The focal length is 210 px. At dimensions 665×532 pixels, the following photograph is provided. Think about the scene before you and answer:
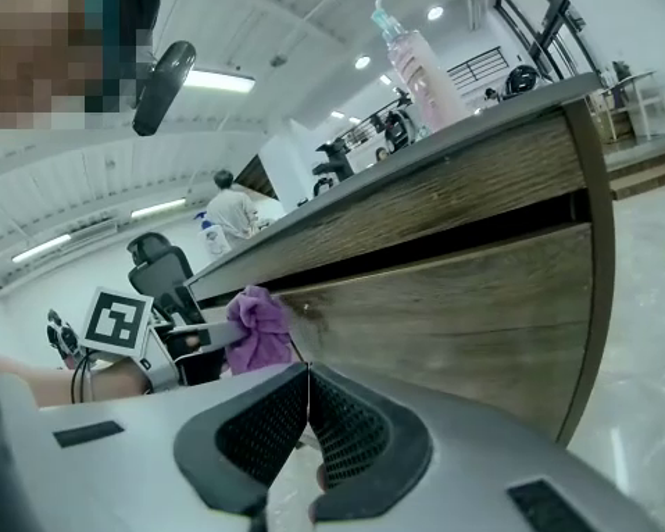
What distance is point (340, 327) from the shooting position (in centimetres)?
25.8

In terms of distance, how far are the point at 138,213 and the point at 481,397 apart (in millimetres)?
4790

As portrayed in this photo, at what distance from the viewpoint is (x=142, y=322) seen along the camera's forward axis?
154 mm

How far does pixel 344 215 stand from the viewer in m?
0.190

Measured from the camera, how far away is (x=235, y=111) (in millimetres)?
2503

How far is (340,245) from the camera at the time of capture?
0.671 feet

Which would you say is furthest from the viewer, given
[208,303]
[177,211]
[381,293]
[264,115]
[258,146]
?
[177,211]

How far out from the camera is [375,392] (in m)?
0.078

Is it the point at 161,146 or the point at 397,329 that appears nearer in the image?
the point at 397,329

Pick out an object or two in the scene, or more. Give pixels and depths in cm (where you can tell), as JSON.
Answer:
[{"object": "cabinet door", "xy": [447, 310], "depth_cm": 17.6}, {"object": "cloth", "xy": [260, 328], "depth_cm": 26.2}, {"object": "pink bottle", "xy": [418, 67]}]

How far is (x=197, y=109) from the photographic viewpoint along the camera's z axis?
2.037 m

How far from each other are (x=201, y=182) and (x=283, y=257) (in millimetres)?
4737

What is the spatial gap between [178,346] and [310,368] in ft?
0.587

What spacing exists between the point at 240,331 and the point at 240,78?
260.6 centimetres

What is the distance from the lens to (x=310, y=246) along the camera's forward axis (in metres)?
0.227

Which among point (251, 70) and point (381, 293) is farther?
point (251, 70)

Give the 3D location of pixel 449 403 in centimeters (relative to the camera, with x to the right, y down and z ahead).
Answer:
(4.5, 5.1, 6.7)

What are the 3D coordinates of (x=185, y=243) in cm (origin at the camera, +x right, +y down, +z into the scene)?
(-339.7, -50.8, 417.8)
